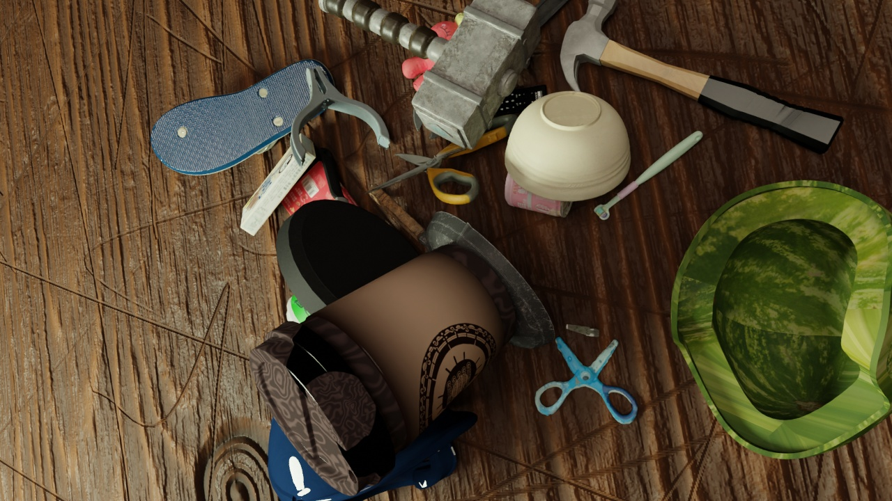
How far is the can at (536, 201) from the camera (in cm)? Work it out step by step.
Edges: (504, 186), (567, 214)
Physical span across the line of sight ~ 8.6 cm
Span in pixels = sqrt((567 - 504)**2 + (214 - 186)**2) = 69 px
Focal length ~ 640 px
Depth = focal length * physical span / span in pixels = 640 * 8.6 / 69 = 79.8 cm
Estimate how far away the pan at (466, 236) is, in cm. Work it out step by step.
Edges: (379, 189), (536, 347)
Physical span across the line of sight ~ 27.9 cm
Span in pixels = sqrt((536 - 379)**2 + (347 - 189)**2) = 223 px
Depth = focal length * physical span / span in pixels = 640 * 27.9 / 223 = 80.1 cm
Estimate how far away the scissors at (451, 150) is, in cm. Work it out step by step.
Edges: (370, 192), (517, 116)
Physical span across the line of sight ~ 21.2 cm
Span in pixels = sqrt((517 - 370)**2 + (192 - 116)**2) = 165 px
Depth = focal length * physical span / span in pixels = 640 * 21.2 / 165 = 82.2 cm
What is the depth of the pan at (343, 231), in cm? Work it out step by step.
Edges: (320, 149), (387, 272)
Physical span across the line of sight ~ 18.3 cm
Span in pixels = sqrt((387 - 320)**2 + (272 - 149)**2) = 140 px
Depth = focal length * physical span / span in pixels = 640 * 18.3 / 140 = 83.7 cm
